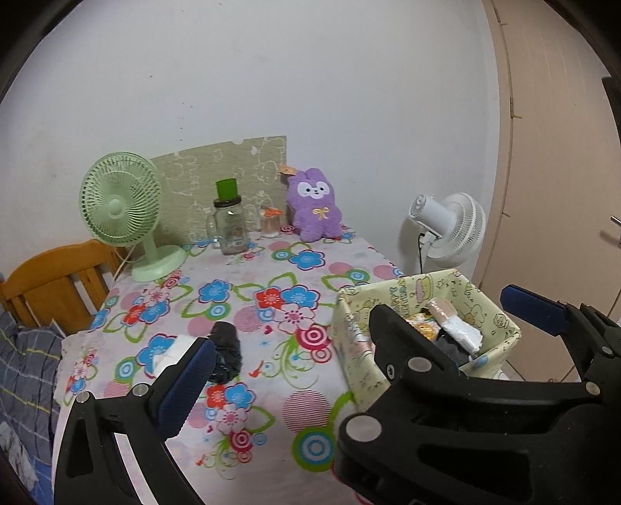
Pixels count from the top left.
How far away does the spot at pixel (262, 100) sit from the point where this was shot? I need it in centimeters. About 53.0 cm.
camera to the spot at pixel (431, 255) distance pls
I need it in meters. About 0.781 m.
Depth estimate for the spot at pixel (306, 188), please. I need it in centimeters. About 62.4 cm.
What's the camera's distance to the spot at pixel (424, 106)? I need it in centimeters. About 65.8 cm.
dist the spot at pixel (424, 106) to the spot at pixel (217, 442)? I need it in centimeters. About 106.2 cm.
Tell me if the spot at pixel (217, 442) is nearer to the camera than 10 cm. No.
